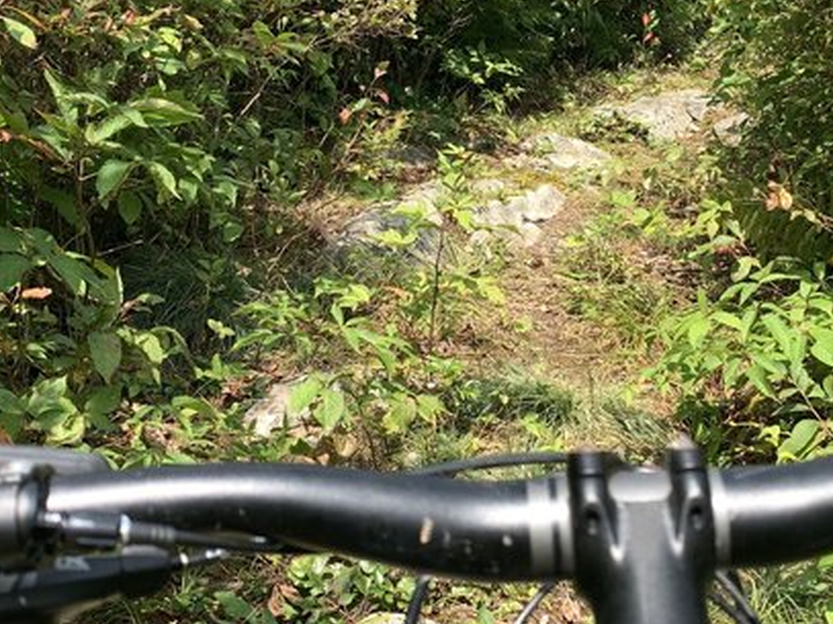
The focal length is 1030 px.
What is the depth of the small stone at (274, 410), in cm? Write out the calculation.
Opposite edges: (251, 434), (309, 379)
Physical span ≈ 26.3 cm
Span in the image = √((309 - 251)² + (434 - 379)²) = 80 px
Distance = focal length · physical span / span in the image = 1030 · 26.3 / 80 = 338.6 cm
